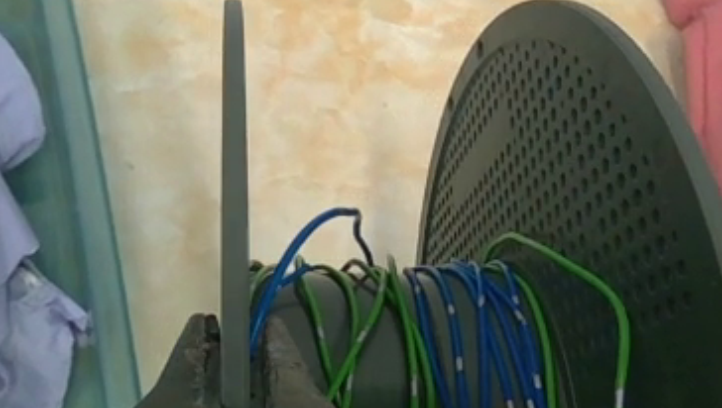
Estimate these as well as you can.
- Check whether the distance from the camera to the point at (242, 401) exceeds 59 mm.
- Yes
- Determine whether the point at (10, 306) is positioned farther from the camera than the point at (552, 58).
- Yes
- Check: the point at (492, 92) nearer than 420 mm to camera?
- Yes
- Is the point at (596, 76) nearer the camera than the point at (84, 6), or is it the reverse? Answer in a sentence.
- The point at (596, 76) and the point at (84, 6) differ in depth, and the closer of them is the point at (596, 76).
- How far does the point at (469, 64) lie from the point of view of this shot, in millimetres? Answer in a sentence.
- The picture puts the point at (469, 64) at a depth of 216 mm.
